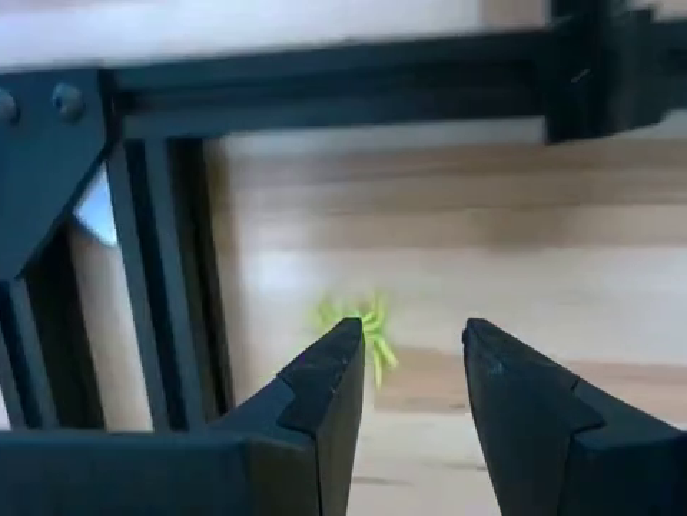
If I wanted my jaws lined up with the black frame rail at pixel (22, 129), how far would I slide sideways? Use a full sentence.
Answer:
To be in line with the black frame rail at pixel (22, 129), the fingertips should slide 10.7 cm to the left.
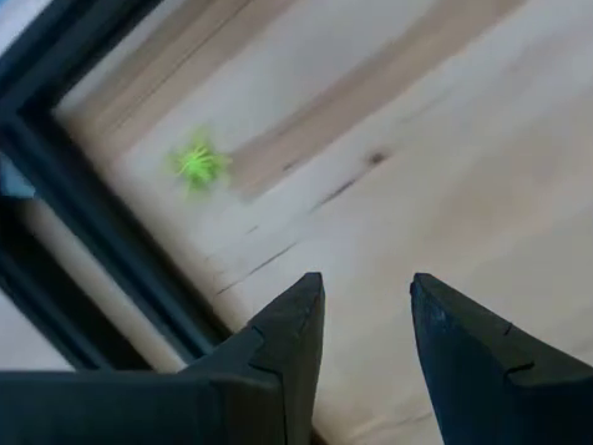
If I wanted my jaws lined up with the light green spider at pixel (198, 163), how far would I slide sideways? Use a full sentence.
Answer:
To be in line with the light green spider at pixel (198, 163), the fingertips should slide 7.6 cm to the left.
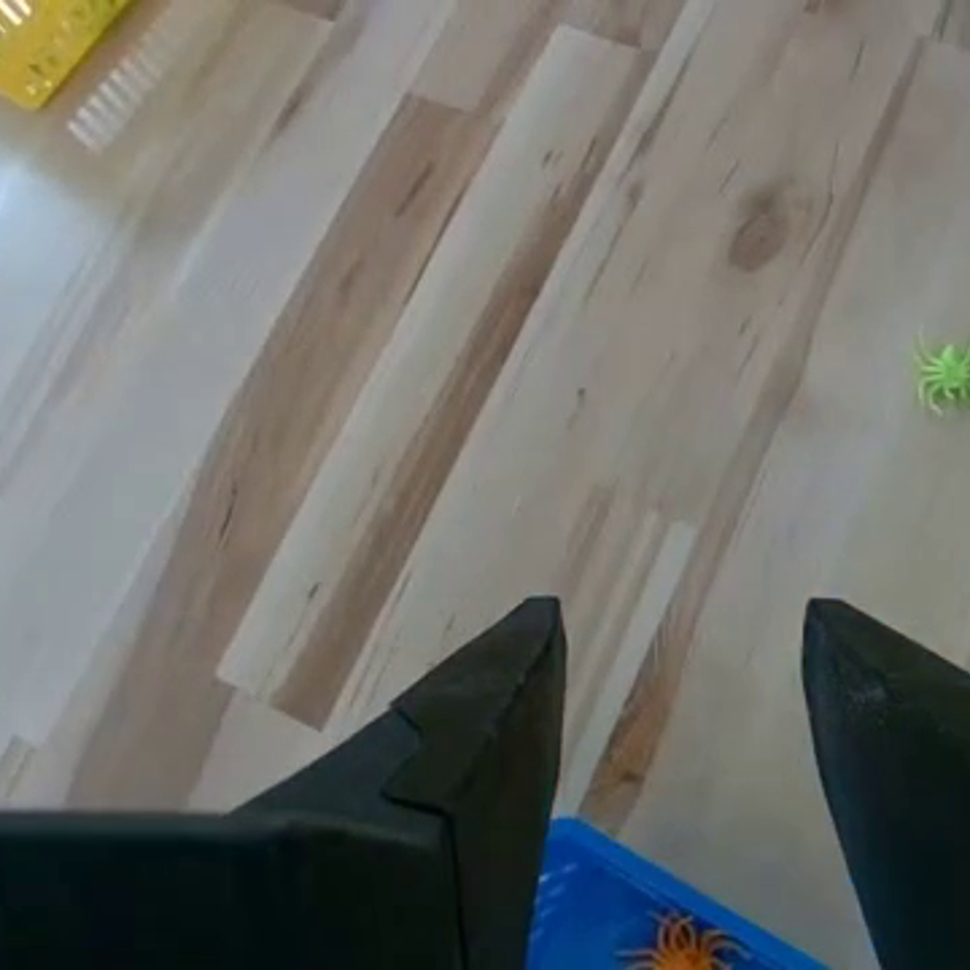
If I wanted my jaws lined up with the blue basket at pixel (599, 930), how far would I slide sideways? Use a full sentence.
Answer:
To be in line with the blue basket at pixel (599, 930), the fingertips should slide 1.5 cm to the left.
